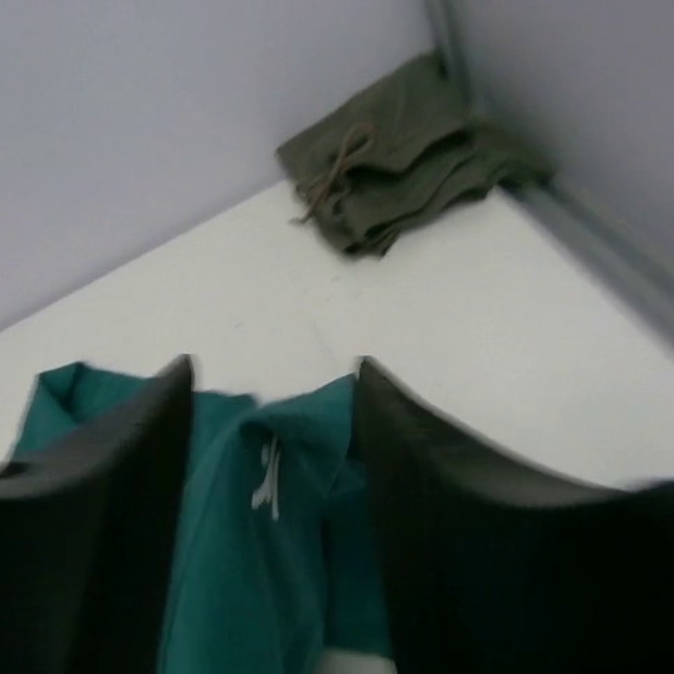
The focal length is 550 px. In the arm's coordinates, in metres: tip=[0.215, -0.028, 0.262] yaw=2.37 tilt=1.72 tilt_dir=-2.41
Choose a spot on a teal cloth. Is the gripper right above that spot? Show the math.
Teal cloth: at (306, 589)
Where the gripper would land: (461, 670)
Offset right in the picture ≈ -0.074 m
Offset up in the picture ≈ 0.045 m
Picture right, in the arm's axes = (cos(yaw), sin(yaw)) = (cos(2.37), sin(2.37)) = (-0.717, 0.697)
Picture up, in the arm's axes = (-sin(yaw), cos(yaw)) = (-0.697, -0.717)
Move = offset right * picture right + offset up * picture up = -0.074 * (-0.717, 0.697) + 0.045 * (-0.697, -0.717) = (0.022, -0.084) m
New position = tip + move = (0.215, -0.028) + (0.022, -0.084) = (0.237, -0.112) m
Length of the move = sqrt(0.022^2 + (-0.084)^2) = 0.087 m
Lined up (within 0.02 m)? 0.087 >= 0.02, so no
